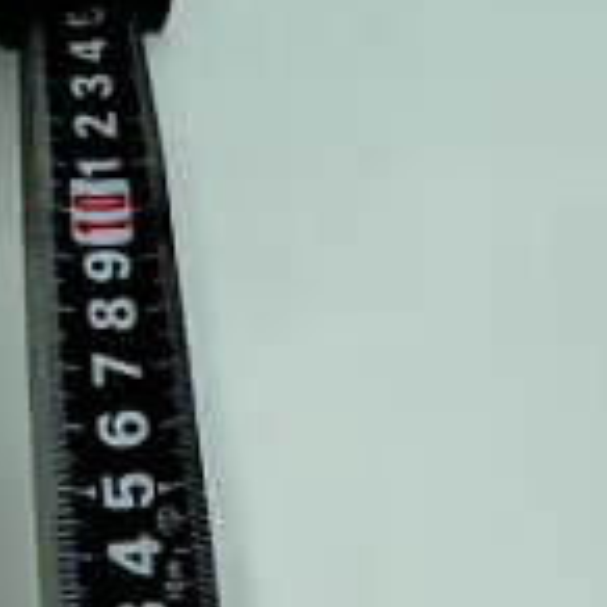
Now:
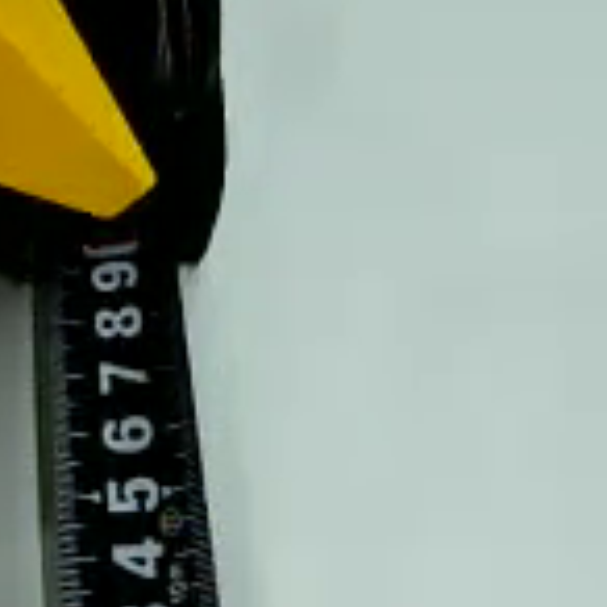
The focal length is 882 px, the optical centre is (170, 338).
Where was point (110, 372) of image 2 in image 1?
[74, 129]
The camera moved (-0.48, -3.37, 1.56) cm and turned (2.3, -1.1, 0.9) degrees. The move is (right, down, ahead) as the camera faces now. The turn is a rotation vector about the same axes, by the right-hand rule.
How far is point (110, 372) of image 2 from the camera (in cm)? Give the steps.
Match in image 1: (74, 129)
Lens distortion: small
With the camera's turn undone = (74, 129) rotated by (-2.3, 1.1, -0.9) degrees = (89, 168)
Disparity in y = 168 - 372 = -204 px
Pixels from centre = 168 - 338 = -170 px
Depth = (focal length * move down - pixels from centre * move ahead) / disparity = (882 * (-3.37) - (-170) * 1.56) / (-204) = (-2972.34 - (-265.2)) / (-204) = -2707.14 / (-204) = 13.3 cm
